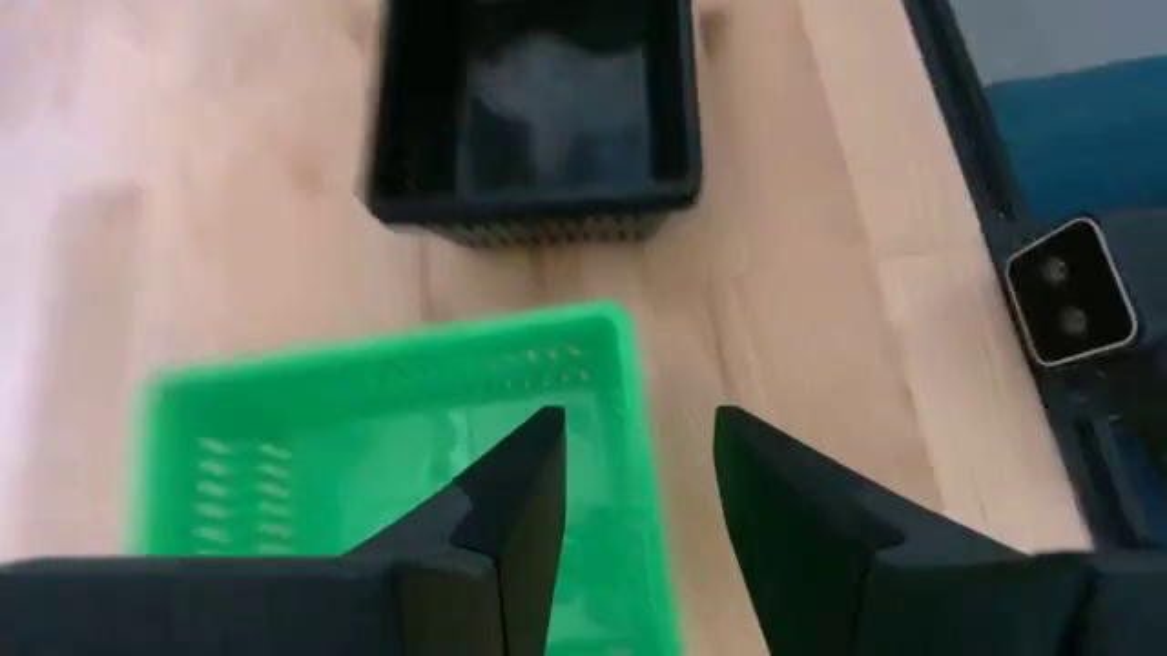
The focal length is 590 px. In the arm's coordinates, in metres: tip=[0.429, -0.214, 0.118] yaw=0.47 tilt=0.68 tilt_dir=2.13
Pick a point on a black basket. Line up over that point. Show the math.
Black basket: at (537, 133)
Going straight down, the gripper lands at: (642, 469)
Offset right in the picture ~ -0.041 m
Offset up in the picture ~ 0.153 m
Picture right, in the arm's axes = (cos(yaw), sin(yaw)) = (cos(0.47), sin(0.47)) = (0.892, 0.453)
Picture up, in the arm's axes = (-sin(yaw), cos(yaw)) = (-0.453, 0.892)
Move = offset right * picture right + offset up * picture up = -0.041 * (0.892, 0.453) + 0.153 * (-0.453, 0.892) = (-0.106, 0.118) m
Goal = tip + move = (0.429, -0.214) + (-0.106, 0.118) = (0.323, -0.096) m
Distance to move = sqrt((-0.106)**2 + 0.118**2) = 0.159 m
Already lined up (within 0.02 m)? 0.159 >= 0.02, so no
